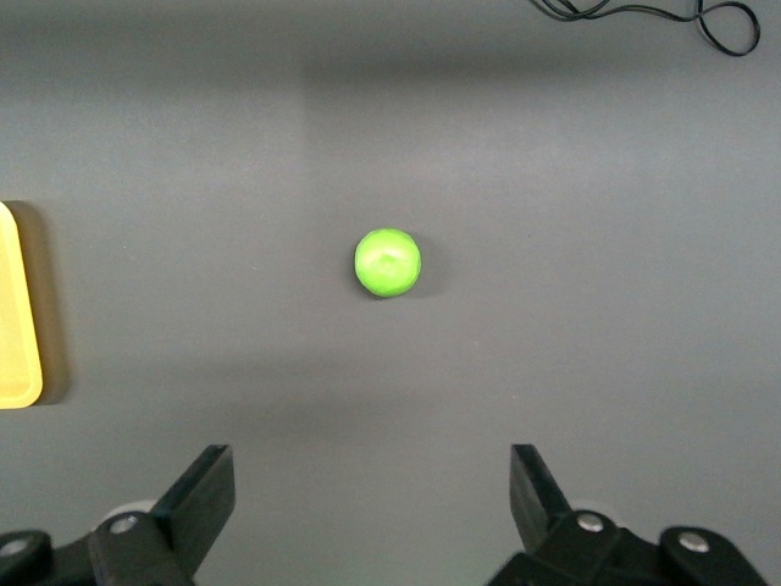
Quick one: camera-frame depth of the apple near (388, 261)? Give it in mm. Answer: Roughly 515 millimeters.
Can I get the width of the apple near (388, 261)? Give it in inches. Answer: I'd say 3.0 inches.
